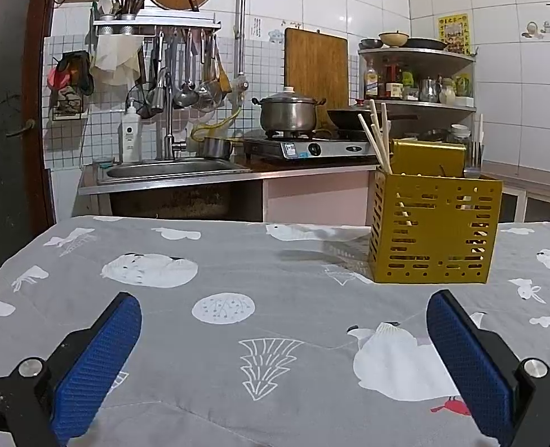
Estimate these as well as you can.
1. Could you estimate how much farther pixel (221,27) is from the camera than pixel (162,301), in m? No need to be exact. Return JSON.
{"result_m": 1.17}
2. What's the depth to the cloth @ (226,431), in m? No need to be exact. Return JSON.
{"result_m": 0.19}
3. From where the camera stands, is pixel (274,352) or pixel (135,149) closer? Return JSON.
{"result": "pixel (274,352)"}
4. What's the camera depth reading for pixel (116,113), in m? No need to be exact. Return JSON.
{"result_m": 1.39}
